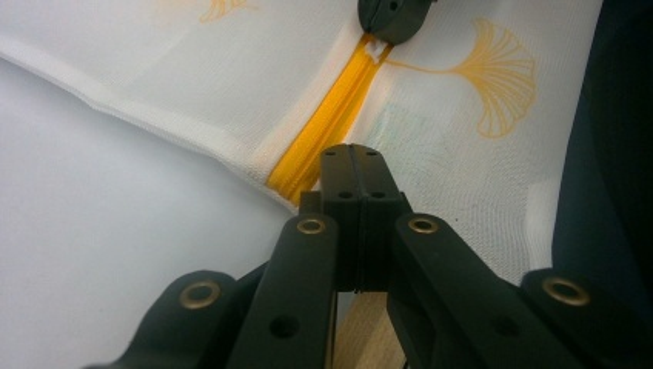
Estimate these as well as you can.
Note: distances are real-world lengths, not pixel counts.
Operator: What distance separates pixel (128, 323) from pixel (176, 206)? Roughly is fine.
Robot: 4 cm
Operator: I want to know how far pixel (63, 225) is from pixel (353, 323). Roughly is fine.
Robot: 10 cm
Operator: Range to pixel (63, 225)? Roughly is fine.
Robot: 11 cm
Operator: which one is more distant pixel (353, 323) or pixel (575, 129)
Robot: pixel (575, 129)
